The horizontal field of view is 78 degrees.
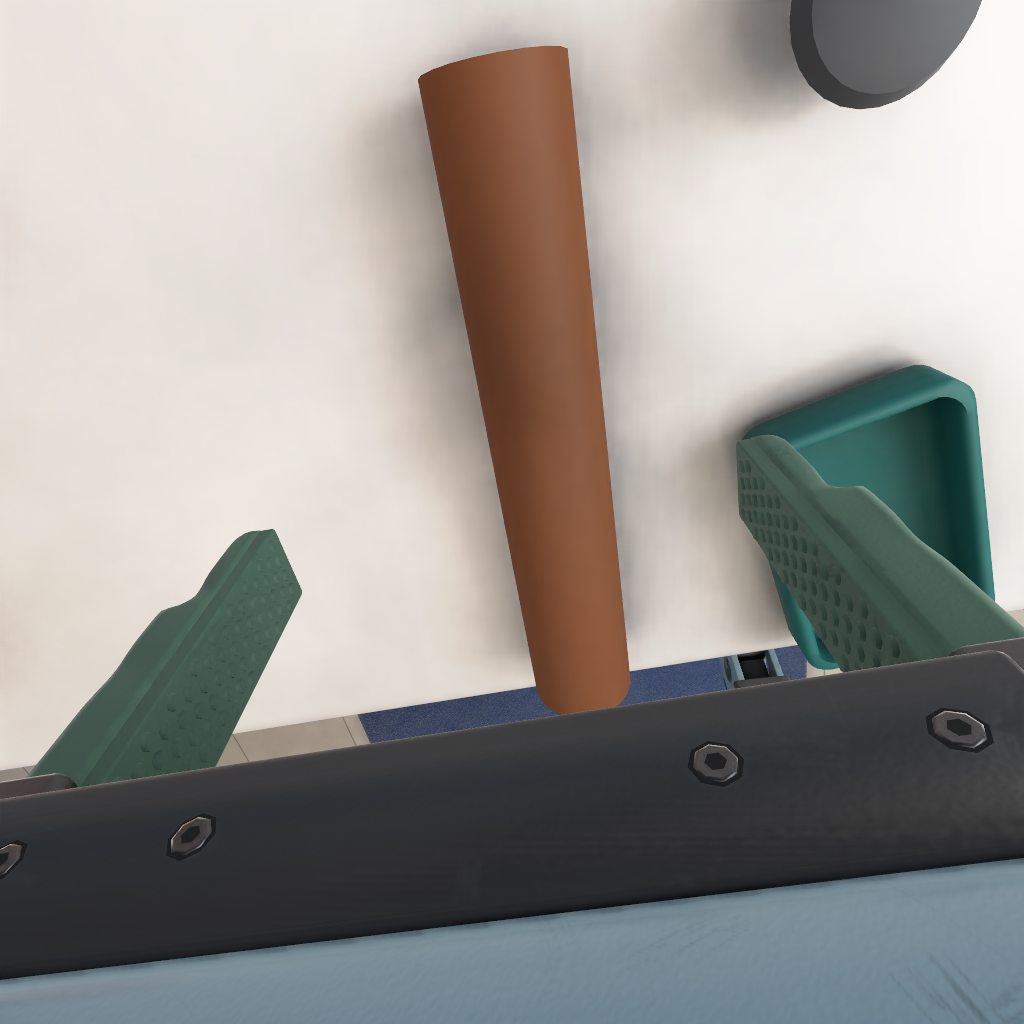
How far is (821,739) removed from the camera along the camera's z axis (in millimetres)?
56

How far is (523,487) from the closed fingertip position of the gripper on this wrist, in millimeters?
74

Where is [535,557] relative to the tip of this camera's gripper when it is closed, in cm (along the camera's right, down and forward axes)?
(1.1, 1.5, 8.7)

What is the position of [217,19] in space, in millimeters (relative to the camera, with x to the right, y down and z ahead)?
(-91, -152, 195)

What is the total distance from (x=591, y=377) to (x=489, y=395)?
3.5cm

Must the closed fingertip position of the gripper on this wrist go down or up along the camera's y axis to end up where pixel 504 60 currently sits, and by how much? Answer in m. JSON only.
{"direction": "up", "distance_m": 0.120}

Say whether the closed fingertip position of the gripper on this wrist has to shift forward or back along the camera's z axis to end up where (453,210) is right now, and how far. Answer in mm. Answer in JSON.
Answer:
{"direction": "forward", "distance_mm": 36}

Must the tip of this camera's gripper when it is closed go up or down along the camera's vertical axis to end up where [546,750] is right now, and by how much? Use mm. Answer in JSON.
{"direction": "down", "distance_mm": 21}

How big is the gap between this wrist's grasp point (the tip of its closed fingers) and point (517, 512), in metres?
0.081

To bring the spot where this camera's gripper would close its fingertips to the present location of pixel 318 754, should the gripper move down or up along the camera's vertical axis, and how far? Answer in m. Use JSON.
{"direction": "down", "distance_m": 0.024}

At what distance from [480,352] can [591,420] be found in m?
0.044

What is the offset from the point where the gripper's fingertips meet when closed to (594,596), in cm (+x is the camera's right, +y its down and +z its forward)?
(3.4, 3.1, 9.4)

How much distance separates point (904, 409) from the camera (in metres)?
0.226

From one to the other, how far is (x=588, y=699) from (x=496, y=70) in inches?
8.89

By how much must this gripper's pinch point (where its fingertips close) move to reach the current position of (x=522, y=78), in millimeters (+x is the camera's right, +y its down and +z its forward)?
(4, -117, 14)

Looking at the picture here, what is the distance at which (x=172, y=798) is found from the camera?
66 mm

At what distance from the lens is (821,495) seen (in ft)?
0.372

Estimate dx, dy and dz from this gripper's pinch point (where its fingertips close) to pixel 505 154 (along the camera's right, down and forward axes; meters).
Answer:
(0.000, -0.101, 0.021)

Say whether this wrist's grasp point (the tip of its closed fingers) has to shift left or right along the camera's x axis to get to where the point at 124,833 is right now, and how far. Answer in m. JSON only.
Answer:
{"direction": "left", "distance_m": 0.037}

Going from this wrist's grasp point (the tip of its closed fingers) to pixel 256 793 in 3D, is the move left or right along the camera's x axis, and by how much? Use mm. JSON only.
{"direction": "left", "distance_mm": 24}
